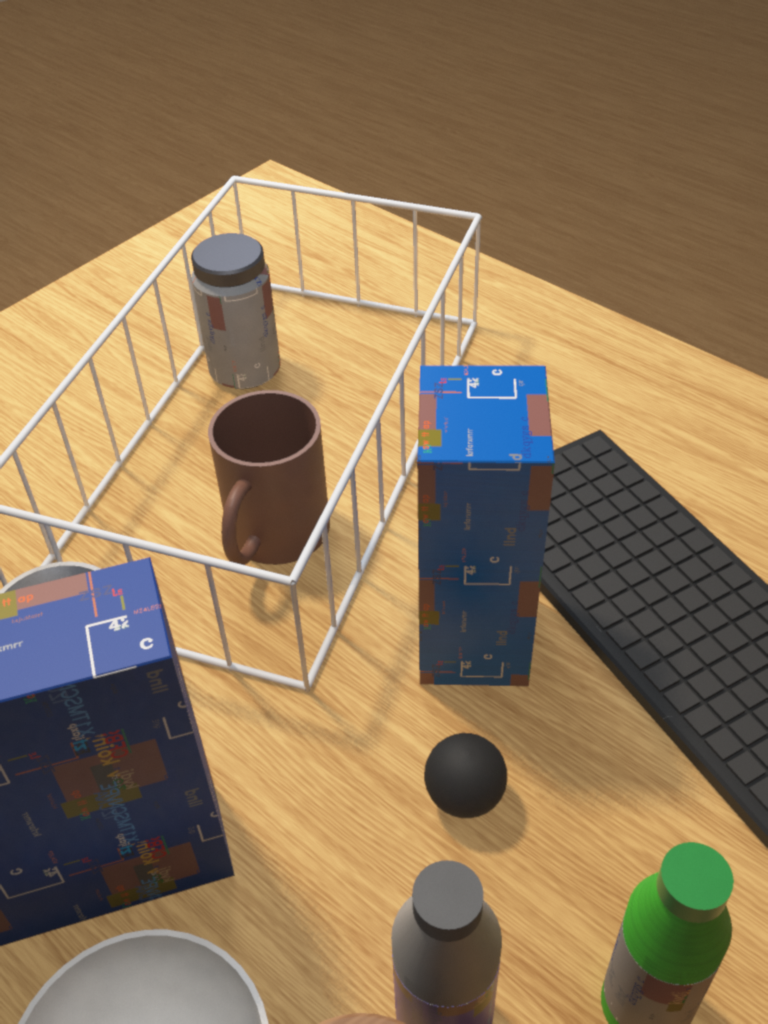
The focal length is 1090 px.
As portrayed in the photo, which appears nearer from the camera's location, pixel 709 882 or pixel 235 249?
pixel 709 882

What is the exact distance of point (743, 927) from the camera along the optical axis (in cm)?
59.6

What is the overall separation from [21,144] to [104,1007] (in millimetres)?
2815

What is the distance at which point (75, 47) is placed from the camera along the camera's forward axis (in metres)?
3.358

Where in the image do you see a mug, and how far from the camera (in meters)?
[270,488], 0.729 meters

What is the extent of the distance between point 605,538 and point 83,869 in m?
0.407

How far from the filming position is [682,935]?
47.0 centimetres

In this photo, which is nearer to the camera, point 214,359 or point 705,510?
point 705,510

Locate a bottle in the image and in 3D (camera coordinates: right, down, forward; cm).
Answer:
(670,939), at (12.4, 18.5, 47.3)

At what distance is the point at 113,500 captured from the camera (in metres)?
0.834

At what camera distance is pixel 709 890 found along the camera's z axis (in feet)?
1.500

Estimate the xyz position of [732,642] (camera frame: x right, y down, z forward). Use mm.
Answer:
(225, 84, 706)

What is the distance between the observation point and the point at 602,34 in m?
3.312

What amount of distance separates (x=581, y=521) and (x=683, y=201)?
210.5 centimetres

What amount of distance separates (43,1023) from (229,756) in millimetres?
185

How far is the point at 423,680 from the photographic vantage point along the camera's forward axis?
707mm

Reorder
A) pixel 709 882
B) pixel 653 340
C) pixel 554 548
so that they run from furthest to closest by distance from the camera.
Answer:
pixel 653 340 > pixel 554 548 > pixel 709 882

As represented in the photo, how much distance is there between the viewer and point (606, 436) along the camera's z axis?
847 millimetres

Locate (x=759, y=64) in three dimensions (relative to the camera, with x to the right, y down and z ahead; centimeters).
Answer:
(107.9, -128.6, 314.5)
